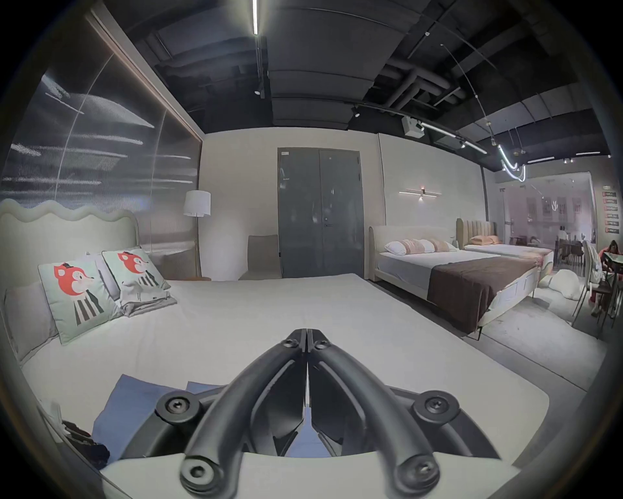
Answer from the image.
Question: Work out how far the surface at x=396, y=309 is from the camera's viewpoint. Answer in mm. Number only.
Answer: 748

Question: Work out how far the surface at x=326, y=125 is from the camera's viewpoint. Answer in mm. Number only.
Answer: 2757

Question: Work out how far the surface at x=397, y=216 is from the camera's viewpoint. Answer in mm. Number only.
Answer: 3148

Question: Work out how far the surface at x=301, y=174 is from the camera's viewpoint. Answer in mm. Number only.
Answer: 2884

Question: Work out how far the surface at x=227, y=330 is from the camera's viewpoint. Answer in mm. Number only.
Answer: 603

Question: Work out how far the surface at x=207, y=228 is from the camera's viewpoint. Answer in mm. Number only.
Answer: 2717

